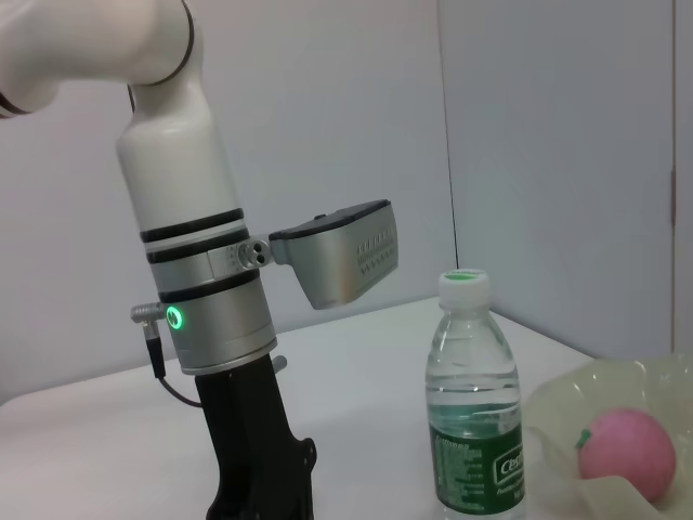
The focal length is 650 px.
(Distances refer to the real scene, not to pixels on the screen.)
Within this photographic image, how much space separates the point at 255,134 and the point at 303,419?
0.369 m

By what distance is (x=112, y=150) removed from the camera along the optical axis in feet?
2.511

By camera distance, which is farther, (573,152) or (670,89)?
(573,152)

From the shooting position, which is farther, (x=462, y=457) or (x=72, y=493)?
(x=72, y=493)

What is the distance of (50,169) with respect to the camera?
2.443ft

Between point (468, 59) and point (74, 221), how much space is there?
511mm

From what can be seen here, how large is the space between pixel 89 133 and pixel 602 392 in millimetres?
601

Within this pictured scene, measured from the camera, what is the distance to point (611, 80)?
1.950 ft

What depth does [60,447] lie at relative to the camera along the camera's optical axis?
634 millimetres

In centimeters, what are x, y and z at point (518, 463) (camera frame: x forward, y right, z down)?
(41.7, 10.4, 12.7)

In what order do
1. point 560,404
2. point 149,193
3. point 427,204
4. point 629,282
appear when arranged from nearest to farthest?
point 149,193 → point 560,404 → point 629,282 → point 427,204

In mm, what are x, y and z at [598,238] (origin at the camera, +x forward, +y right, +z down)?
(655, 243, -22)

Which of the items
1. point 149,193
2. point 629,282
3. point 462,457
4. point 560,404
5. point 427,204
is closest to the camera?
point 149,193

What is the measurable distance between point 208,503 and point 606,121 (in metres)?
0.479

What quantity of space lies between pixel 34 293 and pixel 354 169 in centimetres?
41.8

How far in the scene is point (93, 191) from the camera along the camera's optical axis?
2.511ft

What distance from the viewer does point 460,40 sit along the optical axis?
0.827 metres

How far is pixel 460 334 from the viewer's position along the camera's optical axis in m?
0.406

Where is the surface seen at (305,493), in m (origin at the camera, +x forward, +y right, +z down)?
(0.390, -0.028, 0.137)

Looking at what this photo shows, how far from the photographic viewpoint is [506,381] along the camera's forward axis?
1.323 feet

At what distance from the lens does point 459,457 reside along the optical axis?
409 mm

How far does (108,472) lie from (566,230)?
0.505 metres

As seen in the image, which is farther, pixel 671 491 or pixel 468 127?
pixel 468 127
